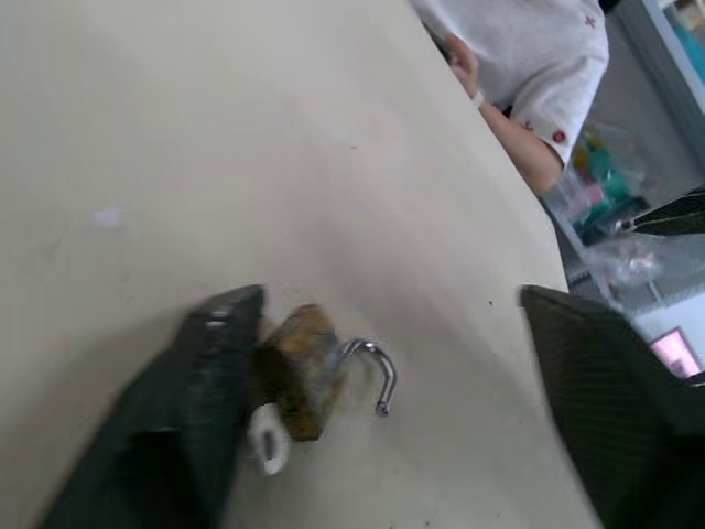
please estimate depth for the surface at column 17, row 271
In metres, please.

0.069

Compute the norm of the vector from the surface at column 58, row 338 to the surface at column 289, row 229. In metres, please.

0.066

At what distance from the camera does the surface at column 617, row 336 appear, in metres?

0.070

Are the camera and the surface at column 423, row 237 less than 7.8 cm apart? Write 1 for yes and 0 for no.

0

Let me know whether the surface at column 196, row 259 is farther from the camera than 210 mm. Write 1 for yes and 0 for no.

0

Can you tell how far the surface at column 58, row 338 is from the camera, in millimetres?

69

